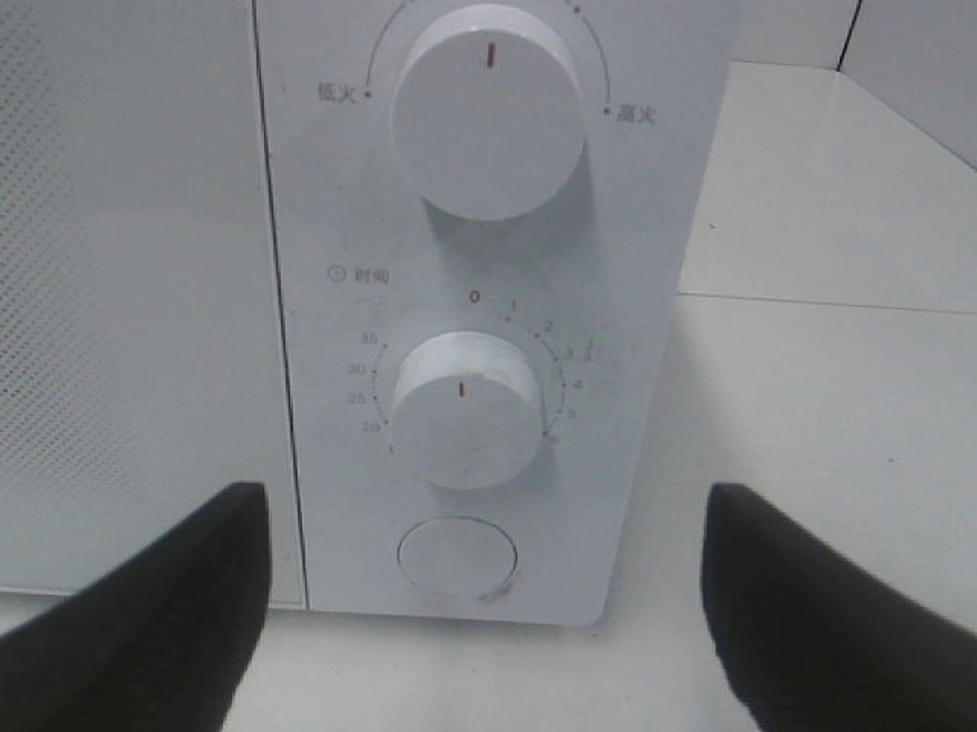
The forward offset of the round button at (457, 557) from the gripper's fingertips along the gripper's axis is nine centimetres.
